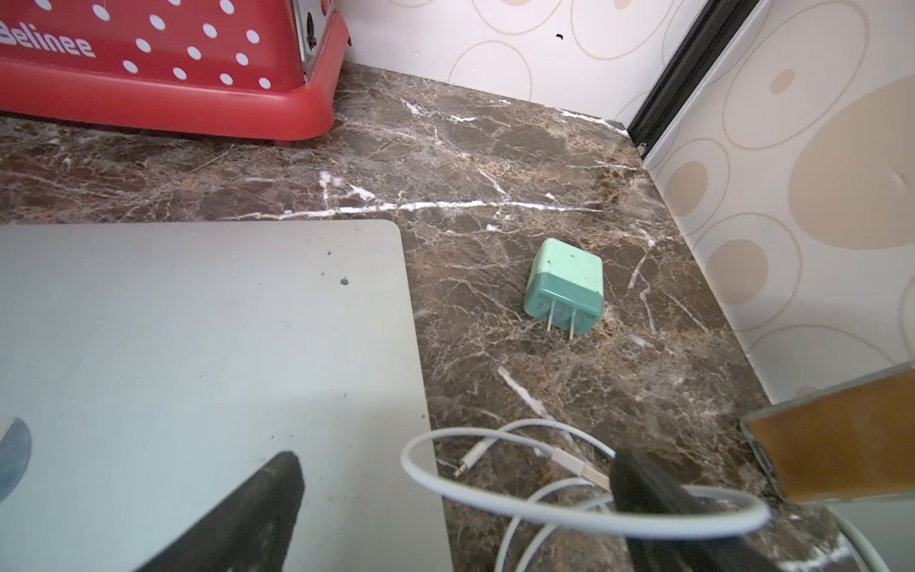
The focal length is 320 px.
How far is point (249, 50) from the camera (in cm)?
18.6
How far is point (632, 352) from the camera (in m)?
0.202
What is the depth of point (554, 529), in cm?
14.0
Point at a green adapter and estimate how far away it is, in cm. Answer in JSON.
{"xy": [564, 296], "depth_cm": 18.2}
